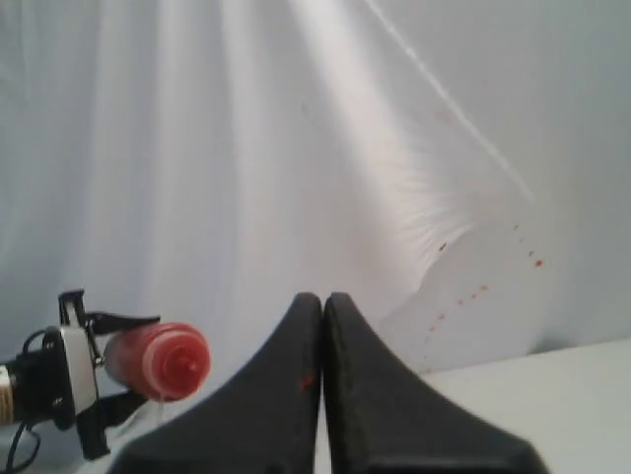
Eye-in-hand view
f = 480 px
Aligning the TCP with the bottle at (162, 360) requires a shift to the left.
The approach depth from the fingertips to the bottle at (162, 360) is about 10.8 in.
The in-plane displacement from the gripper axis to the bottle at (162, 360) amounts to 5.4 in left and 8.1 in down.
